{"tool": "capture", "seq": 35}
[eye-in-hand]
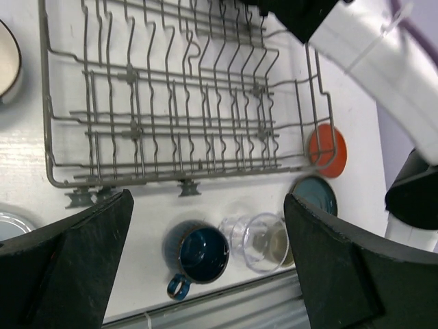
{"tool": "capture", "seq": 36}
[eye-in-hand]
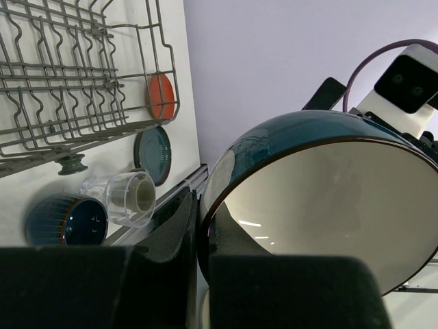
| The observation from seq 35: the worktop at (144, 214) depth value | 38.1 centimeters |
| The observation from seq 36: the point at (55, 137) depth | 35.7 centimeters |
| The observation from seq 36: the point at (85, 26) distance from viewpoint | 40.8 centimeters |
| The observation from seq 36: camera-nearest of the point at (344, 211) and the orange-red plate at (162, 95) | the point at (344, 211) |
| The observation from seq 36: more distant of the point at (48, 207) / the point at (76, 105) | the point at (76, 105) |
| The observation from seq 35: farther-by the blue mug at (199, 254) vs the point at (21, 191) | 10.1 centimeters |
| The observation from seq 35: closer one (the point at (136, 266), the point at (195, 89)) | the point at (136, 266) |
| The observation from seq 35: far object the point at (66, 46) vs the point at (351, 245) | the point at (66, 46) |
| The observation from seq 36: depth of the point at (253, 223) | 16.1 centimeters |
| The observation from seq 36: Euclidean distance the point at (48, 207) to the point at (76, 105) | 15.5 centimeters |
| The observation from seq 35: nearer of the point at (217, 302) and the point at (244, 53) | the point at (217, 302) |
